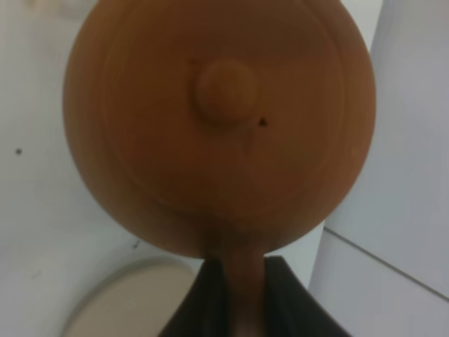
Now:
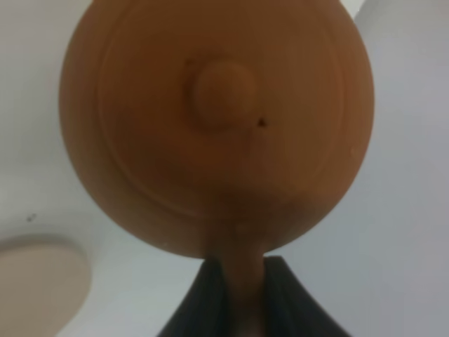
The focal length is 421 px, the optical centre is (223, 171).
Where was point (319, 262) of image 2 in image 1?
[430, 234]
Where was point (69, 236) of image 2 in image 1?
[171, 254]
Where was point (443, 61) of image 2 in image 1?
out of view
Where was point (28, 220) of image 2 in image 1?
[133, 246]
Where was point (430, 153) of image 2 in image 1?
out of view
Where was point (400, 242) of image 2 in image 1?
out of view
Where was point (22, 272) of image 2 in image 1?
[140, 293]
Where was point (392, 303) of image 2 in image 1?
out of view
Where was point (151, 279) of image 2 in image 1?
hidden
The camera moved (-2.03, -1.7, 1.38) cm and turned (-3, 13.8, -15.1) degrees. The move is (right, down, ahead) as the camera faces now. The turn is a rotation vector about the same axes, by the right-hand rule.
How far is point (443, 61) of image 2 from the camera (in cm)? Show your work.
Same point in image 1: out of view, so can't triangulate
Estimated depth ≈ 34.7 cm
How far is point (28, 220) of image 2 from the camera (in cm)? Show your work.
Same point in image 1: (133, 246)
Lens distortion: small
Corrected for the turn = (133, 246) rotated by (3, -13.8, 15.1) degrees = (5, 187)
Disparity in y = 187 − 220 = -33 px
Pixels from centre = 187 − 171 = 16 px
Depth = (focal length × move down − pixels from centre × move ahead) ÷ disparity = (421 × (-1.7) − 16 × 1.38) ÷ (-33) = (-715.7 − 22.08) ÷ (-33) = -737.78 ÷ (-33) = 22.4 cm
